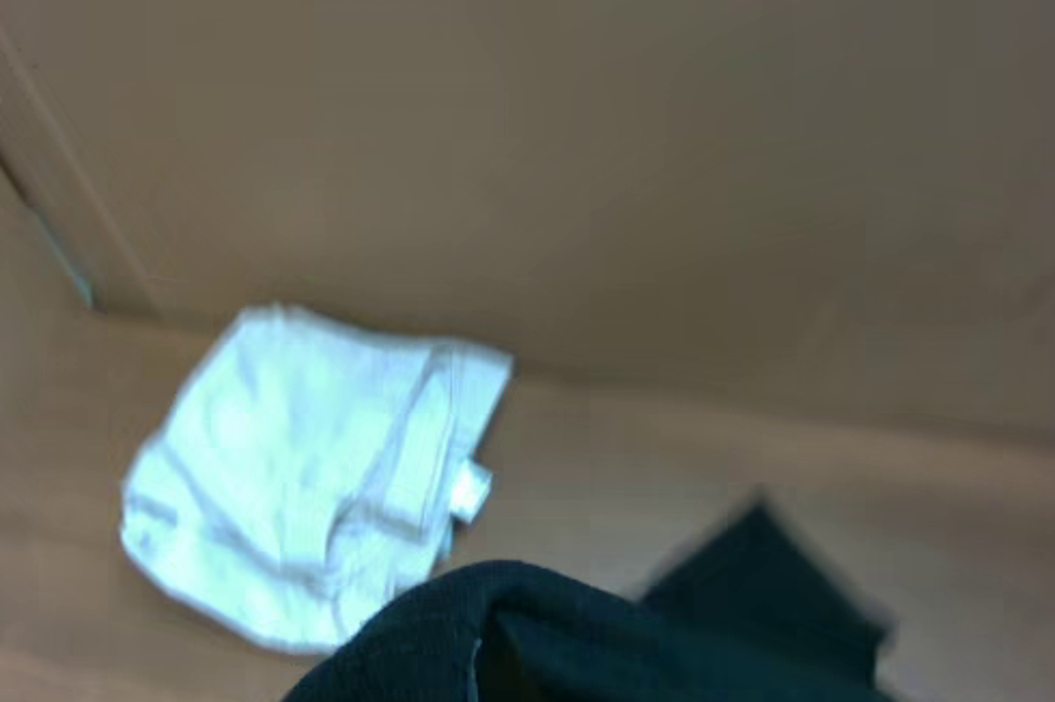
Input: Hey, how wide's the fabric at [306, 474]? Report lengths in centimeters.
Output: 28.4 centimeters.
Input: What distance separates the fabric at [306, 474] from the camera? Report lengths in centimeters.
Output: 56.3 centimeters.
